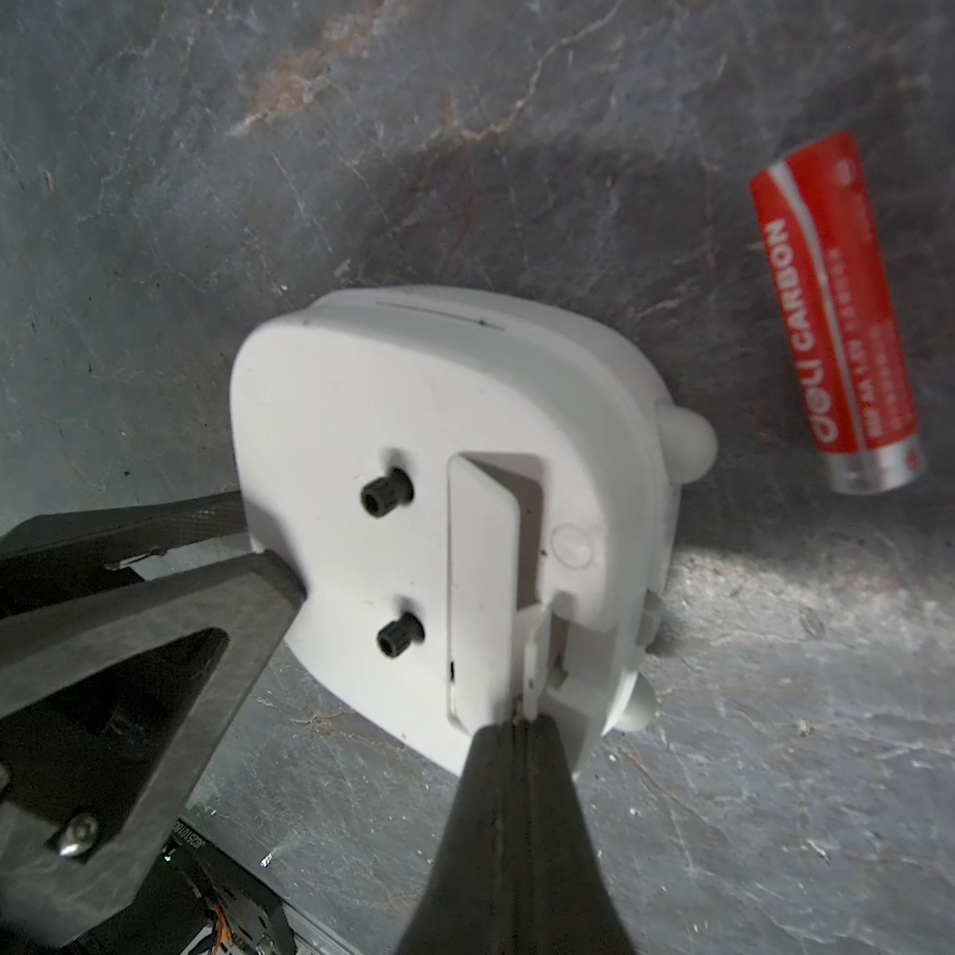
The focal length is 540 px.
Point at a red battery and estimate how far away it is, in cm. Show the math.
Pixel: (837, 315)
Edges: (799, 149), (878, 492)
Apparent size = sqrt((878 - 799)**2 + (492 - 149)**2) = 352 px
Real size ~ 4.7 cm
Distance from the camera = focal length * real size / apparent size = 540 * 4.7 / 352 = 7.2 cm
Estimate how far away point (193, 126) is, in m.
0.14
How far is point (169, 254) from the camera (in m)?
0.17
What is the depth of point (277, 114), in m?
0.13
